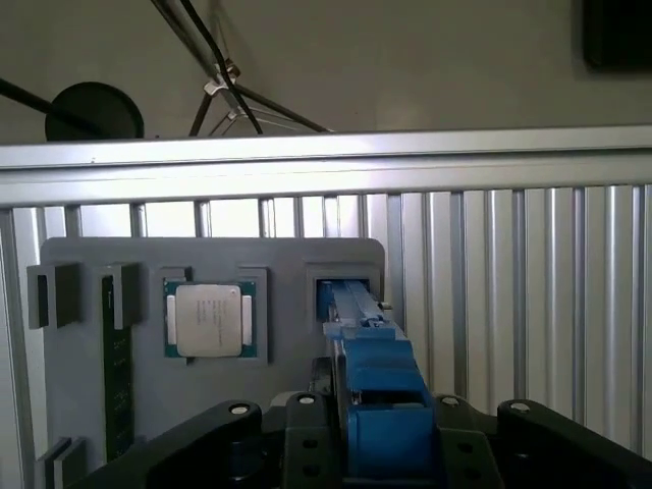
Question: I need to know: is the disk @ 371,358 over 8 cm from the camera?
Answer: Yes

Question: Kindly provide the distance between the square silver chip @ 208,319 and the green memory stick @ 117,377. Answer in cm.
Answer: Approximately 6.3 cm

Question: Find the depth of the green memory stick @ 117,377. Answer in cm.
Answer: Approximately 23.1 cm

Question: Check which of the square silver chip @ 208,319 and the spot at pixel 389,413 is farther from the camera.
Answer: The square silver chip @ 208,319

